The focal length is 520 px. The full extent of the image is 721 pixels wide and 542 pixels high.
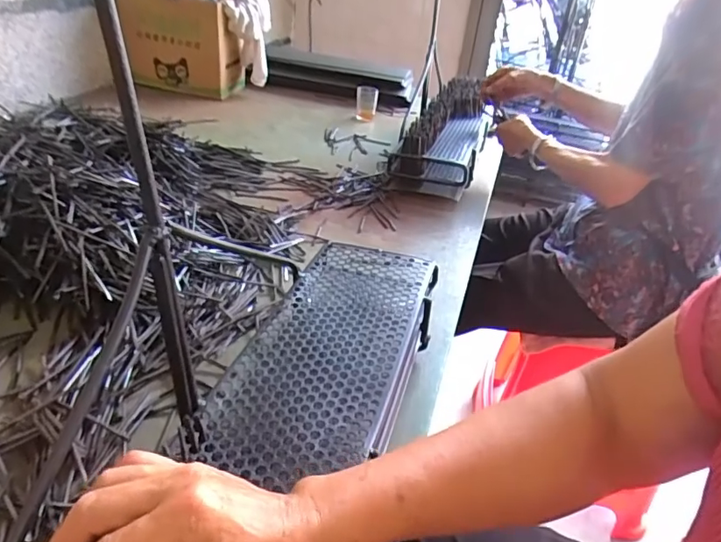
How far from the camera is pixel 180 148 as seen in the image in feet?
3.00

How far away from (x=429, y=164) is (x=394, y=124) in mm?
521

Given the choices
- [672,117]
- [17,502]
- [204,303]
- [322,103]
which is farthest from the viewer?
[322,103]

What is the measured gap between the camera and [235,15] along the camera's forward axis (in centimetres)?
140.7

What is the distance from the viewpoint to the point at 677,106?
2.308ft

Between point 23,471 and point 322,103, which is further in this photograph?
point 322,103

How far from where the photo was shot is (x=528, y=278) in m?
0.91

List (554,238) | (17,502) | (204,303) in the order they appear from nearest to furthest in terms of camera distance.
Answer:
(17,502)
(204,303)
(554,238)

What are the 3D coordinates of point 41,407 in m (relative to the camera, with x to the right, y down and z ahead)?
(-0.300, 0.128, 0.494)

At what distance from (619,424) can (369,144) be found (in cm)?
105.4

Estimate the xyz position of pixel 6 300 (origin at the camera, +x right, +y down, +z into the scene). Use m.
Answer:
(-0.431, 0.036, 0.640)

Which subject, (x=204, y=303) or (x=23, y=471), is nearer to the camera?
(x=23, y=471)

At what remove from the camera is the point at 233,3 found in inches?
54.48

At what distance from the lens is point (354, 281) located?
58.8 centimetres

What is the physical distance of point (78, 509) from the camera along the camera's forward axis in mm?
244

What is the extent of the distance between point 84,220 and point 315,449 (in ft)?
1.41

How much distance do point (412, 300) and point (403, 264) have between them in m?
0.08

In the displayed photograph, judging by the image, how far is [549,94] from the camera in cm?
114.6

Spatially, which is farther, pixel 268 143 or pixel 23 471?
pixel 268 143

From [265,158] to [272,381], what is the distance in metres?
0.76

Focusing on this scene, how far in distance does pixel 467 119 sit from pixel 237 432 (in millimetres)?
974

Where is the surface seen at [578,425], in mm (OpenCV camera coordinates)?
(133, 94, 314)

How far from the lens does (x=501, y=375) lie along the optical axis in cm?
143.5
